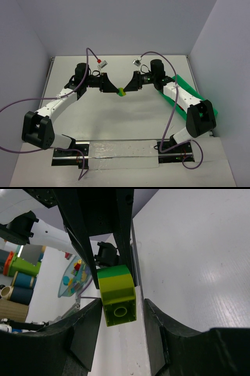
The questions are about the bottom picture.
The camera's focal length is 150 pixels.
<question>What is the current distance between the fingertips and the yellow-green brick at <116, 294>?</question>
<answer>0.014 metres</answer>
